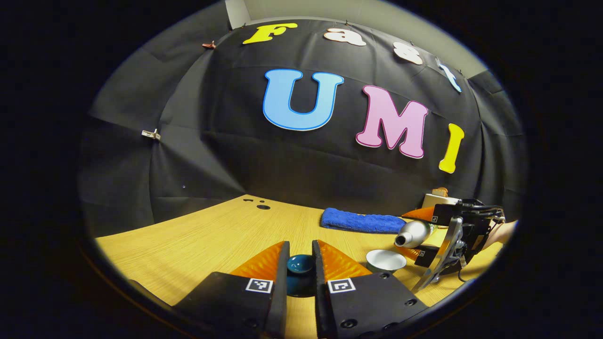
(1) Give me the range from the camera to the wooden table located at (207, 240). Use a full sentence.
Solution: From where the picture was taken, the wooden table located at (207, 240) is about 23.7 cm away.
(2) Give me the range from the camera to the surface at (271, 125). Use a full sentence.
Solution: From where the picture was taken, the surface at (271, 125) is about 57.7 cm away.
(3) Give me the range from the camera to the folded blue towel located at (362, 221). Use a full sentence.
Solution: From where the picture was taken, the folded blue towel located at (362, 221) is about 48.2 cm away.
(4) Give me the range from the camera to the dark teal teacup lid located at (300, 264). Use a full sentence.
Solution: From where the picture was taken, the dark teal teacup lid located at (300, 264) is about 10.2 cm away.
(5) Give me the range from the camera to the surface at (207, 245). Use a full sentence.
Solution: From where the picture was taken, the surface at (207, 245) is about 22.1 cm away.
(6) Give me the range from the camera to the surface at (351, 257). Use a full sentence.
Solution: From where the picture was taken, the surface at (351, 257) is about 27.4 cm away.
